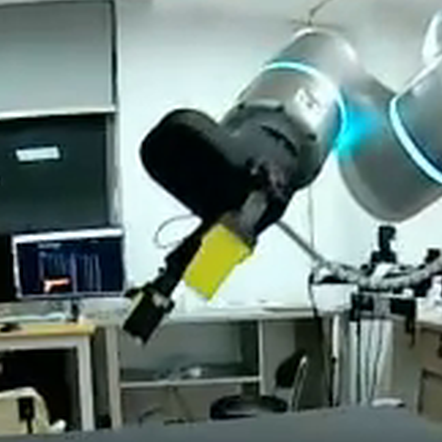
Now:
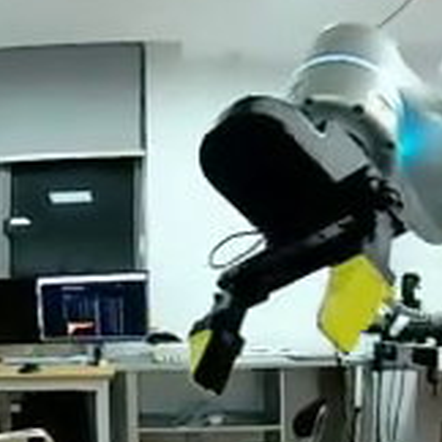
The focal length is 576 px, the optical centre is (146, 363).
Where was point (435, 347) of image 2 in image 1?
[412, 298]
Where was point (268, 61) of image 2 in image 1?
[242, 14]
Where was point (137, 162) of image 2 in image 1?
[109, 117]
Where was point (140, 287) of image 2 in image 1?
[115, 243]
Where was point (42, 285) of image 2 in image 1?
[17, 243]
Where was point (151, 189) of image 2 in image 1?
[123, 145]
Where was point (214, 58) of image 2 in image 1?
[186, 12]
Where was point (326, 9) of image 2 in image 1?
out of view
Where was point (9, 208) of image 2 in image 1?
out of view
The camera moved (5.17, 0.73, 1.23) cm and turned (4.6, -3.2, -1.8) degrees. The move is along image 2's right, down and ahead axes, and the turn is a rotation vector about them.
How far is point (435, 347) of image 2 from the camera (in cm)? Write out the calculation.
Match in image 1: (412, 298)
Lens distortion: too large to triangulate
Estimated depth ≈ 200.0 cm
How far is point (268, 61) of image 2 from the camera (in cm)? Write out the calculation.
Match in image 1: (242, 14)
Lens distortion: too large to triangulate
Estimated depth ≈ 294.1 cm
